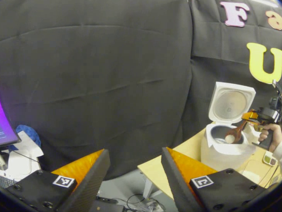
How far does the white rice cooker at pixel (224, 151) lie from the point of view of this shot?
A: 1383 mm
B: 749 mm
C: 220 mm
D: 406 mm
D
How far does the point at (228, 69) lie from the point of view of this shot?
A: 1234 mm
B: 792 mm
C: 509 mm
D: 327 mm
B
How far does the point at (184, 9) lie from the point of view of this shot?
A: 406 mm
B: 1485 mm
C: 777 mm
C
How far does the point at (98, 74) lie from the point of view of this shot?
A: 627 mm
B: 378 mm
A
How far does the point at (85, 122) lie from the point of view of this shot?
A: 1400 mm
B: 332 mm
C: 682 mm
C
